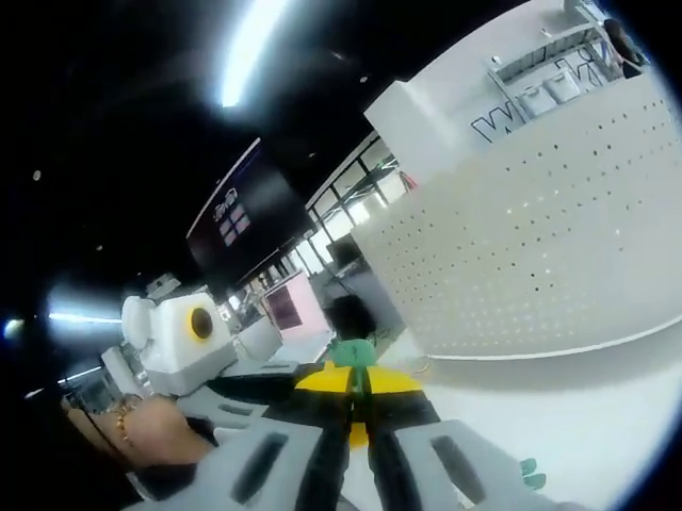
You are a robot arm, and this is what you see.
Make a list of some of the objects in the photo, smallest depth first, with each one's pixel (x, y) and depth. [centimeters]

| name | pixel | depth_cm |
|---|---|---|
| black display screen | [254, 212] | 63.7 |
| black display screen | [285, 313] | 85.1 |
| black monitor | [344, 250] | 303.1 |

